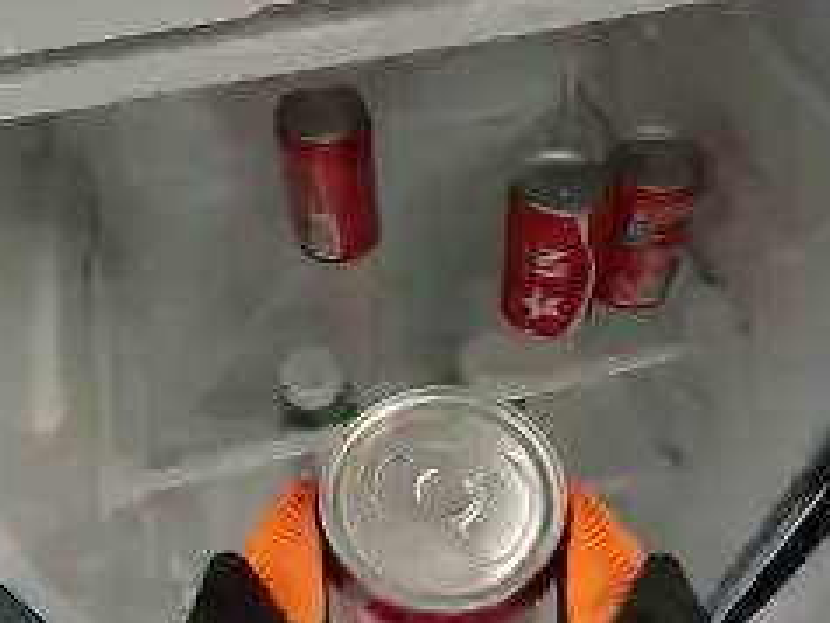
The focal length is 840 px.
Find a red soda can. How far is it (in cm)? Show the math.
Position in the image: (558, 187)
Edges: (542, 334), (558, 149)
Span in the image = sqrt((558 - 542)^2 + (334 - 149)^2) = 186 px
True span ≈ 10.7 cm
Distance = focal length * true span / span in the image = 840 * 10.7 / 186 = 48.3 cm
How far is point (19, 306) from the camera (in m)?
0.395
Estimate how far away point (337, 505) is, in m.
0.179
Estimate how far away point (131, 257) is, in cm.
62.8
